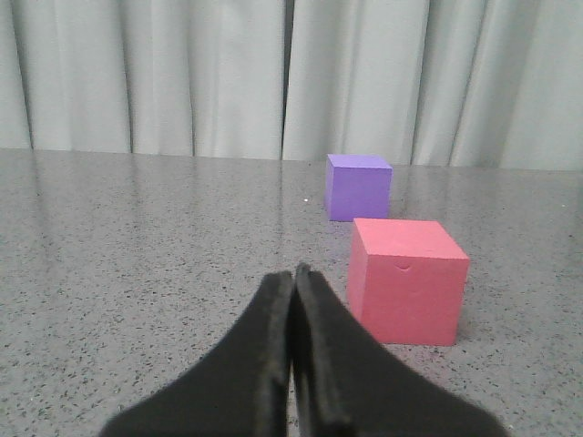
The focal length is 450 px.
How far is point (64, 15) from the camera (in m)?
0.65
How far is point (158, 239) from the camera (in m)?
0.41
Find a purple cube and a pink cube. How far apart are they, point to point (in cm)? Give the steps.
Purple cube: at (357, 187), depth ≈ 46.3 cm
Pink cube: at (407, 279), depth ≈ 26.4 cm
Offset across the image ≈ 6.0 cm
Depth offset = 46.3 - 26.4 = 19.9 cm
Total distance = sqrt(offset across the image^2 + depth offset^2) = sqrt(6.0^2 + 19.9^2) = 20.8 cm
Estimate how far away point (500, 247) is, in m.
0.43
